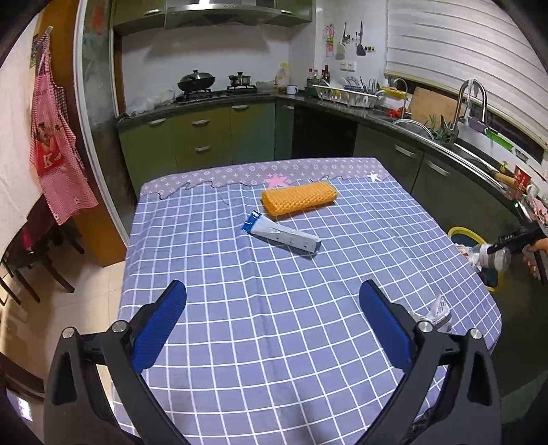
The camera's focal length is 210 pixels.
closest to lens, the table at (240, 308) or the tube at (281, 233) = table
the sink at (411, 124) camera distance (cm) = 97.7
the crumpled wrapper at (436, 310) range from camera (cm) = 21.6
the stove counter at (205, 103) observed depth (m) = 1.319
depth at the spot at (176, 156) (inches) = 57.3
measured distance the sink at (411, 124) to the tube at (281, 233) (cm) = 123.8
